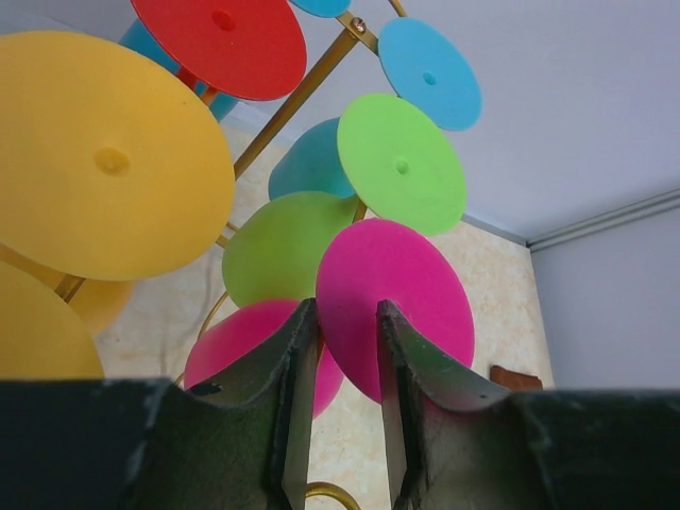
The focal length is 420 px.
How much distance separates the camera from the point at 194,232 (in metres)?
0.126

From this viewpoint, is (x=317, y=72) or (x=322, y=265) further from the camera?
(x=317, y=72)

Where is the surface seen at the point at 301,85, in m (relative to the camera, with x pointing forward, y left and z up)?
(0.258, 0.028, 0.106)

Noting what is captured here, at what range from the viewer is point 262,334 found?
0.672 feet

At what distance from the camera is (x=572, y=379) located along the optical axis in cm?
92.7

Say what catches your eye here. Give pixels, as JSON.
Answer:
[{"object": "golden wine glass rack", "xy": [302, 94]}]

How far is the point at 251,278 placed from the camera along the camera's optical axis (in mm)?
263

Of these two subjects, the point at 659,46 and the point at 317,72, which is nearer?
the point at 317,72

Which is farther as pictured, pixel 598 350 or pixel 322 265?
pixel 598 350

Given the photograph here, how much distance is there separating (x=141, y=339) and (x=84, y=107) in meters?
0.351

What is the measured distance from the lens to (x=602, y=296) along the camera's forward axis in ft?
2.990

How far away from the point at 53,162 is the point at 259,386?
84 millimetres

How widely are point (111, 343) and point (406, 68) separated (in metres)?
0.363

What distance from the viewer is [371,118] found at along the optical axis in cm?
19.2

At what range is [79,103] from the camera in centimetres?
11.5

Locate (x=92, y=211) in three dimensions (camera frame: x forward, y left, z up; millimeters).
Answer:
(110, 67, 12)

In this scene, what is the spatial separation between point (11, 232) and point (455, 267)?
0.753 metres

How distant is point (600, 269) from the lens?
0.927 m
